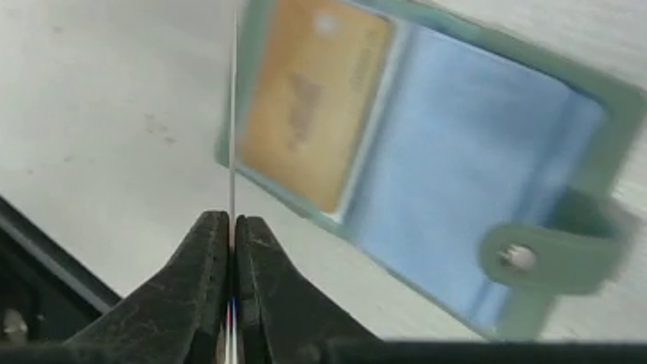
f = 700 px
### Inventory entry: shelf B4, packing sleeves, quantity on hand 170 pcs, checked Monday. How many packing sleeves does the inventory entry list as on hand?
170 pcs

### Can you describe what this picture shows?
A blurry view from above shows an open green card holder with a gold-coloured card and a light blue section, lying on a pale surface, with dark gripper fingers at the bottom edge.

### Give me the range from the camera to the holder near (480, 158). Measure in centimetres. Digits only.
24.4

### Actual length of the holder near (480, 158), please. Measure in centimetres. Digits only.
17.0

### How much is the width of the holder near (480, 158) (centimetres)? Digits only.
10.0

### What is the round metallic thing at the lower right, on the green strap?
It looks like a metal snap button.

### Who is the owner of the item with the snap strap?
I can't tell from the photo who owns it.

